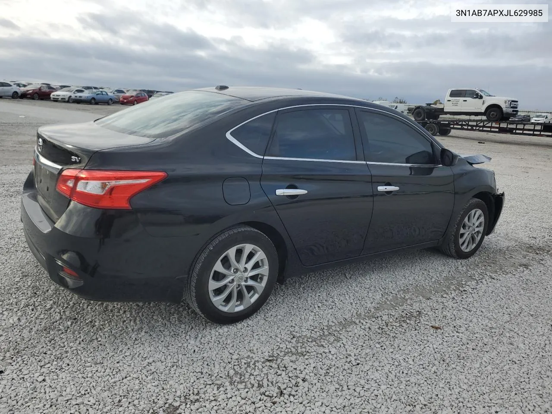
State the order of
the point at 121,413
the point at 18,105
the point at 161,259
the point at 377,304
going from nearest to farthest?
1. the point at 121,413
2. the point at 161,259
3. the point at 377,304
4. the point at 18,105

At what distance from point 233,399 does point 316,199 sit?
1520mm

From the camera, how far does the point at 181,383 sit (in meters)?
2.58

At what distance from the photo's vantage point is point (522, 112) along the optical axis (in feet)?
118

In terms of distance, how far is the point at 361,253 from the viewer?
383 cm

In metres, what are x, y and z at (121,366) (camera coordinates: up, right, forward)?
(-0.95, -0.92, 2.68)

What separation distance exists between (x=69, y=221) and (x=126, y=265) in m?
0.42

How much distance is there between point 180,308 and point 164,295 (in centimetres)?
54

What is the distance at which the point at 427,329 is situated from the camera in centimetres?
333

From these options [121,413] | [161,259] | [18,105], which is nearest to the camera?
[121,413]

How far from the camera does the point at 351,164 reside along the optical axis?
142 inches

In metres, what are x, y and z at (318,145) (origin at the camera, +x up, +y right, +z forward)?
(0.47, 0.33, 3.47)

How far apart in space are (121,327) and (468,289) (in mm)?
2965

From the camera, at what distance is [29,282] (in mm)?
3584

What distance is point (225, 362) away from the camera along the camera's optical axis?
2791mm

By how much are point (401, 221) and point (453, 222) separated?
857 mm

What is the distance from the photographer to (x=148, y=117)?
354 cm

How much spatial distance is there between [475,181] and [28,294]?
13.8 feet

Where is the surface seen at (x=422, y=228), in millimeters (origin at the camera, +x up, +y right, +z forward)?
(-206, 1391, 4258)

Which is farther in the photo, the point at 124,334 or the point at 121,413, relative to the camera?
the point at 124,334

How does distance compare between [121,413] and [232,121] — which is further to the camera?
[232,121]

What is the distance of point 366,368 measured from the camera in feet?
9.25

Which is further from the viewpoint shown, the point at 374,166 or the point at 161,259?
the point at 374,166
